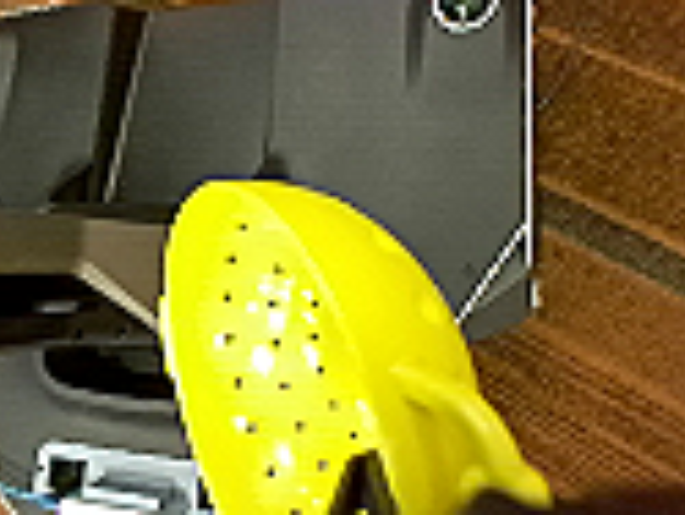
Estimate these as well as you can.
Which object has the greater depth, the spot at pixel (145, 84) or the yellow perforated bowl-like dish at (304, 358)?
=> spot at pixel (145, 84)
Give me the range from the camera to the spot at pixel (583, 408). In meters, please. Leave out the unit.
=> 0.650
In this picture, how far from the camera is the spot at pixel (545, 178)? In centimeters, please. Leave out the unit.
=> 67.0
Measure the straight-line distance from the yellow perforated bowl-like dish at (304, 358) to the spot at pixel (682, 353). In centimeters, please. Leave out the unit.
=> 61.9
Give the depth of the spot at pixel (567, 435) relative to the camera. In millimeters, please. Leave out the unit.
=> 654
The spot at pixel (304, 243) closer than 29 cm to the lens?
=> yep
